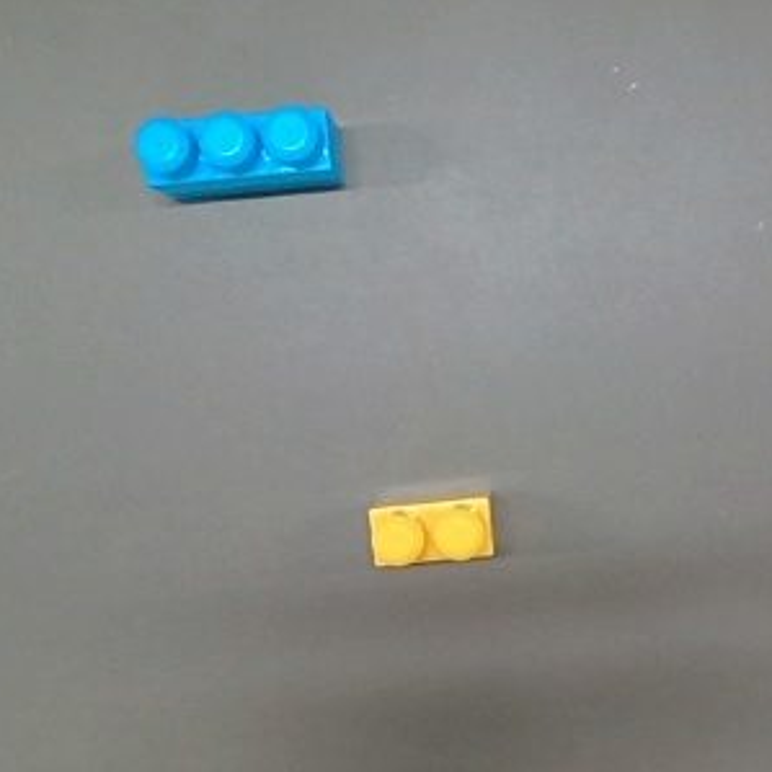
Operator: Which horizontal direction in the camera image points from the longer blue three-stud brick located at (x=285, y=151) toward the yellow block located at (x=422, y=533): left or right? Answer in JSON.
Robot: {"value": "right"}
Operator: Which side of the longer blue three-stud brick located at (x=285, y=151) is the yellow block located at (x=422, y=533) on, right or left? Answer in JSON.
Robot: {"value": "right"}
Operator: Suppose the photo is turned upside down. Does the yellow block located at (x=422, y=533) end up nearer the bottom than the longer blue three-stud brick located at (x=285, y=151)? Answer in JSON.
Robot: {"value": "no"}
